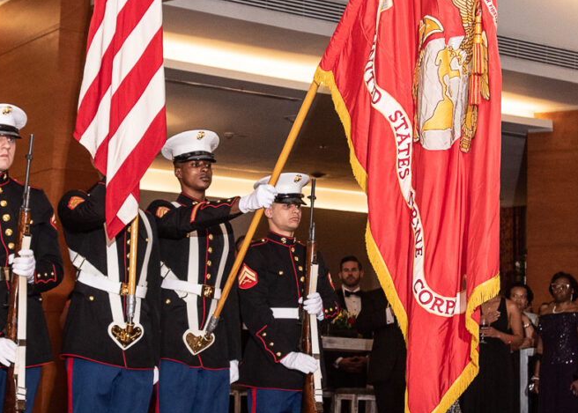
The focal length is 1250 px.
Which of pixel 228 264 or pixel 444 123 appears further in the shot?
pixel 228 264

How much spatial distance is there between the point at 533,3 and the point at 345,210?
897cm

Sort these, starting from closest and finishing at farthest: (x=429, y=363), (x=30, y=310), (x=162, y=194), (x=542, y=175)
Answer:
(x=429, y=363) → (x=30, y=310) → (x=542, y=175) → (x=162, y=194)

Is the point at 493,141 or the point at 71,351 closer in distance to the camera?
the point at 493,141

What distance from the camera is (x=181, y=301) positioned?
4985 mm

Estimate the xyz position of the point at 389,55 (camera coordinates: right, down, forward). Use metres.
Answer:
(0.32, -0.48, 3.91)

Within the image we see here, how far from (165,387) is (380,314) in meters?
3.04

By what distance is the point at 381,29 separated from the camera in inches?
155

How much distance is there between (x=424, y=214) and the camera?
3722 millimetres

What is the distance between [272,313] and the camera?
535 centimetres

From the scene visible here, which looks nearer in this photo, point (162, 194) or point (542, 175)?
point (542, 175)

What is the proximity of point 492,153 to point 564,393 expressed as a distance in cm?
525

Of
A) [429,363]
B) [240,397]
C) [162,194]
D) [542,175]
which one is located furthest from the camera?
[162,194]

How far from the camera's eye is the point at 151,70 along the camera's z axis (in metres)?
4.89

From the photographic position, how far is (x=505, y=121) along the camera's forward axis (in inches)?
511

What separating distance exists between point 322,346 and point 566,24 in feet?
17.2

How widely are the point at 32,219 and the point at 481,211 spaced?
1.76 meters

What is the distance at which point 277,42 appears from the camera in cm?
1113

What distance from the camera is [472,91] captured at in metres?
3.74

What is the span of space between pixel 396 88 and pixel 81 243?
4.95ft

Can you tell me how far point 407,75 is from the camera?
3.91 metres

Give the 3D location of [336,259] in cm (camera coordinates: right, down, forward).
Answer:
(80, 88, 2097)

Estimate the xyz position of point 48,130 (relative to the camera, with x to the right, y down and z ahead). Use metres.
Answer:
(-1.76, -0.56, 9.26)
